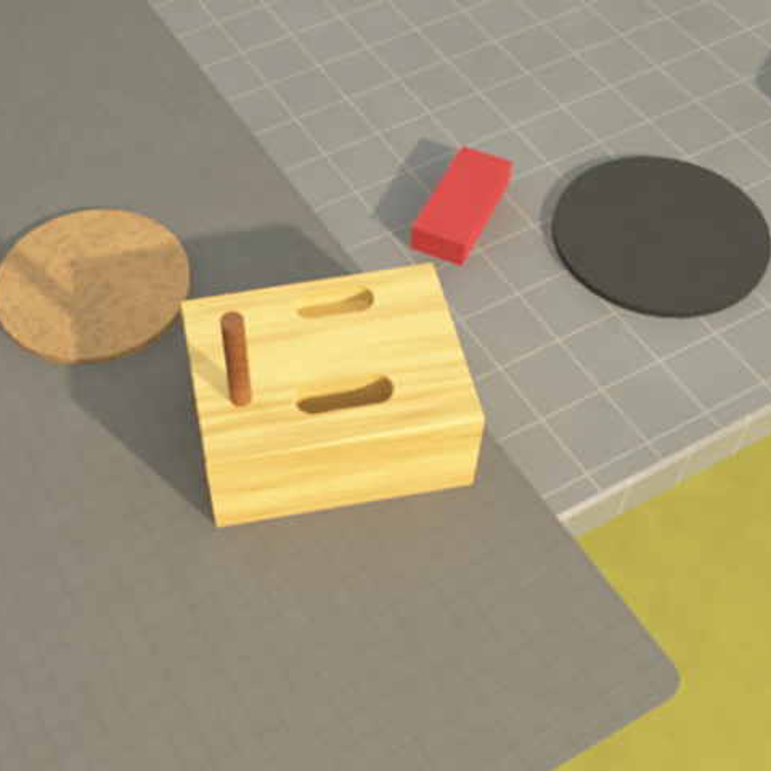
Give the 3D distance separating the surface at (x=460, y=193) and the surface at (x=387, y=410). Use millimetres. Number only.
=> 147
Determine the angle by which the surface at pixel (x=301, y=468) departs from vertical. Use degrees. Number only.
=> 0
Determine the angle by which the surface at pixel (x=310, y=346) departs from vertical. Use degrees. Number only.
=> 90
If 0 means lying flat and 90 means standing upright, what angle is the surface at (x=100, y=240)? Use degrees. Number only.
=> 0
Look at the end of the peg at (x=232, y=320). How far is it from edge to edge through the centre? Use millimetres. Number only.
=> 8
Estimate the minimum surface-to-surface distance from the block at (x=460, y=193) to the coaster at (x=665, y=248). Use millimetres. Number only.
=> 25
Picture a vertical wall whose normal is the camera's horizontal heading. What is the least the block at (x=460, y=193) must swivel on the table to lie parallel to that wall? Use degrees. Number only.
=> 65
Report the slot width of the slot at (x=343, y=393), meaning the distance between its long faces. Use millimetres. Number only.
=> 14
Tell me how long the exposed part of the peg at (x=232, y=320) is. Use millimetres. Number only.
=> 44
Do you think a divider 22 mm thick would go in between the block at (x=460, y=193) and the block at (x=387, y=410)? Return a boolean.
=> true
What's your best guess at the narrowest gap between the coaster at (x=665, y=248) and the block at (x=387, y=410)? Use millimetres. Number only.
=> 73
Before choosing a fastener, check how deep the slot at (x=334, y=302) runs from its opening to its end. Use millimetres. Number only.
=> 8
